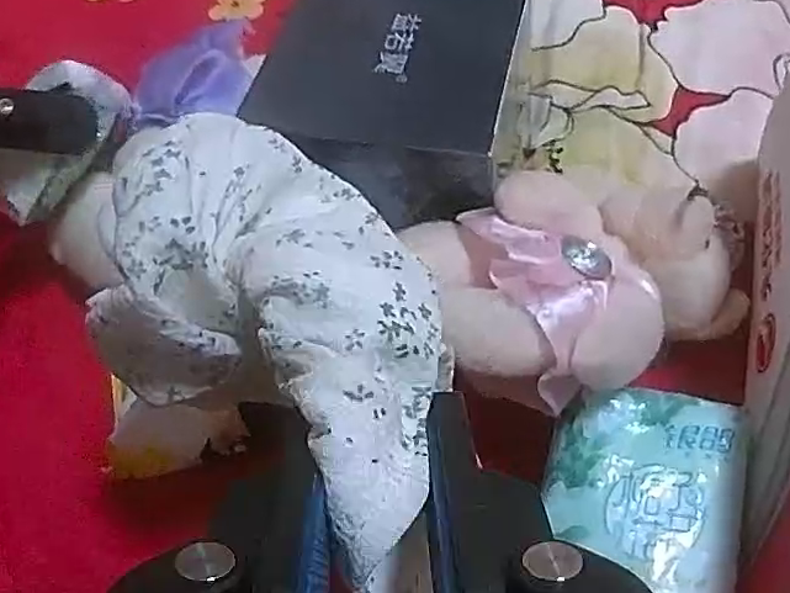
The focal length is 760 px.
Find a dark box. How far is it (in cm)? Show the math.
Position in the image: (391, 77)
Edge pixels: (251, 86), (513, 109)
Apparent size = √((513 - 251)² + (109 - 86)²) = 263 px
True size ≈ 7.5 cm
Depth = focal length · true size / apparent size = 760 · 7.5 / 263 = 21.7 cm
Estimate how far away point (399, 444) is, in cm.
10.6
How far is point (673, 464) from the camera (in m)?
0.17
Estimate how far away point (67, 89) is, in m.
0.23
